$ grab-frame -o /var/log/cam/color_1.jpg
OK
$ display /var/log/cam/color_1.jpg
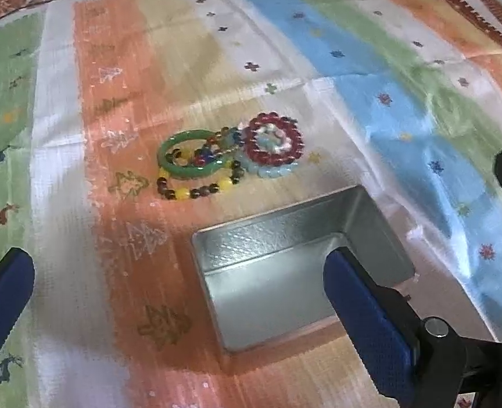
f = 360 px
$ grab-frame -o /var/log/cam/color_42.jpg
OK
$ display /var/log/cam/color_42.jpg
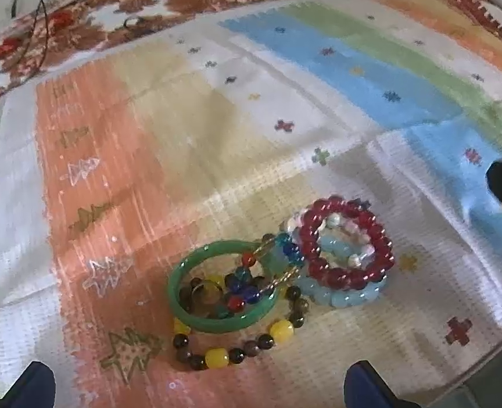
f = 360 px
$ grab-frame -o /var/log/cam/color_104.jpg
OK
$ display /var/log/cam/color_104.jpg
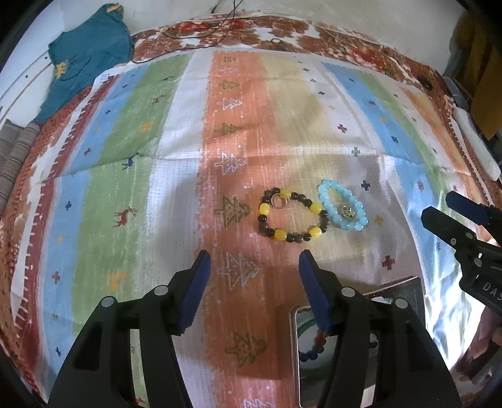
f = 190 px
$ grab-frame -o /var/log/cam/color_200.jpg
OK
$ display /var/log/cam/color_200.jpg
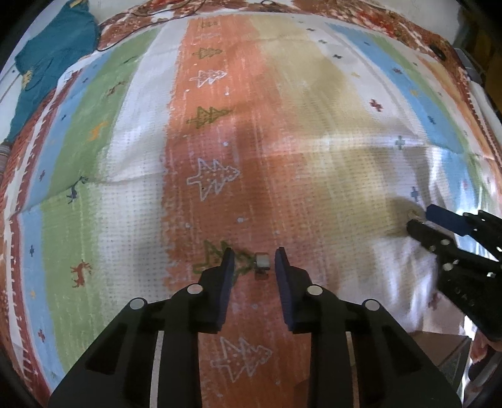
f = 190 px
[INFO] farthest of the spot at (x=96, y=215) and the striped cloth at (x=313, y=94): The striped cloth at (x=313, y=94).
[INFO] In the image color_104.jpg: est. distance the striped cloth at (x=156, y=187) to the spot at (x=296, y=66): 0.441 meters.
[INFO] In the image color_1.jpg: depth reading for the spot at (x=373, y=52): 0.498 meters.
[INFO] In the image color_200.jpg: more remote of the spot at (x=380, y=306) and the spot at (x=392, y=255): The spot at (x=392, y=255).
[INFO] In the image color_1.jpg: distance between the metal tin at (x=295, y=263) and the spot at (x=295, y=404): 0.118 meters.
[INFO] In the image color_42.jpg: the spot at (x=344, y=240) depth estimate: 0.239 meters.
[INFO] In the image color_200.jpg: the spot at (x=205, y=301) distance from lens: 0.072 meters.
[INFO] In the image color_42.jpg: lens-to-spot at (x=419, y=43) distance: 0.477 meters.
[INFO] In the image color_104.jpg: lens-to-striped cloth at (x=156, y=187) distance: 0.216 meters.
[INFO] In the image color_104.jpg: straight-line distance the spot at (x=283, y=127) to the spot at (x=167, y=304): 0.278 meters.
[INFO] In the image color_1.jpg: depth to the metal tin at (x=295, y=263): 0.300 meters.
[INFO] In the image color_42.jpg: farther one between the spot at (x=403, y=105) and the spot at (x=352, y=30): The spot at (x=352, y=30).
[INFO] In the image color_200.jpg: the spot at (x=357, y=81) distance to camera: 0.184 meters.
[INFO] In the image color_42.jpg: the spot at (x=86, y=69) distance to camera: 0.483 meters.
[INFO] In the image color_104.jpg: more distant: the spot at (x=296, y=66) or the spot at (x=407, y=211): The spot at (x=296, y=66).
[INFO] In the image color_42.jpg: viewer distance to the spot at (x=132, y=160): 0.319 meters.
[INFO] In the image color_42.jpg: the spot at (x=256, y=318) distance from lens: 0.192 meters.
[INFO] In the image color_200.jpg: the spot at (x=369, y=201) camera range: 0.139 meters.
